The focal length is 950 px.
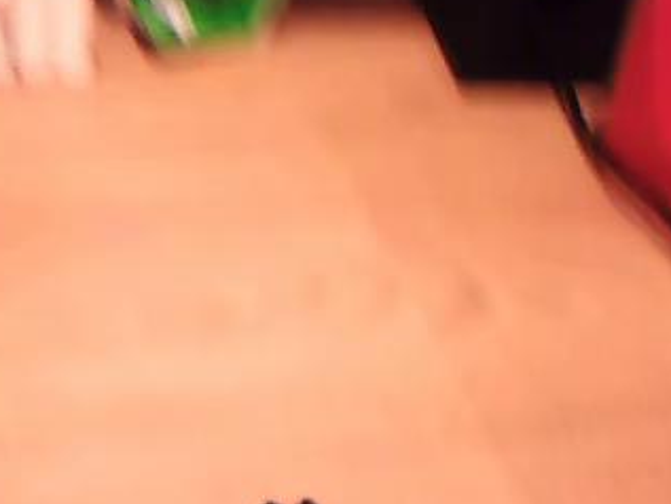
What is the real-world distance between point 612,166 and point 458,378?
16.7 centimetres

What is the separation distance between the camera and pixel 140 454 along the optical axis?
0.272 metres

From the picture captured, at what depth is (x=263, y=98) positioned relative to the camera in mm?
467

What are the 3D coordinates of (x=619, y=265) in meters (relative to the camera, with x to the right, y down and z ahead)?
(0.107, 0.006, 0.374)

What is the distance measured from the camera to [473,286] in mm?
355

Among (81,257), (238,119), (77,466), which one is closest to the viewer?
(77,466)

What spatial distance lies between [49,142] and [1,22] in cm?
8.0

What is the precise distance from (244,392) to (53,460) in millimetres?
63

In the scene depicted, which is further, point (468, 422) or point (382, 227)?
point (382, 227)

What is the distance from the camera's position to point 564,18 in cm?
55.5

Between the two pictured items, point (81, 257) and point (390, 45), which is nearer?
point (81, 257)

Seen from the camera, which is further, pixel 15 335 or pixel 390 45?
pixel 390 45

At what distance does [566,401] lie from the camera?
308 mm

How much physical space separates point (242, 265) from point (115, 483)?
0.113 metres

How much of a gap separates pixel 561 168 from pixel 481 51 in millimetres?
109

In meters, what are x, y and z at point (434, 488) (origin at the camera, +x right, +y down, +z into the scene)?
(0.028, 0.068, 0.272)

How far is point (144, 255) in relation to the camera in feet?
1.160

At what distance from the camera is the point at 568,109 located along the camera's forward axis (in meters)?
0.475

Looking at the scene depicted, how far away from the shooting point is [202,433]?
0.281 metres

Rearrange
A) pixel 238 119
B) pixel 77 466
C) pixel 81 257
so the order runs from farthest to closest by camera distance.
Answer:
pixel 238 119
pixel 81 257
pixel 77 466

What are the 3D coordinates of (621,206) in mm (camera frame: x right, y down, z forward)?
(118, -18, 411)

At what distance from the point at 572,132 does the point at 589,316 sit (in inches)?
5.53

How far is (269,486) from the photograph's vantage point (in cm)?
26.6
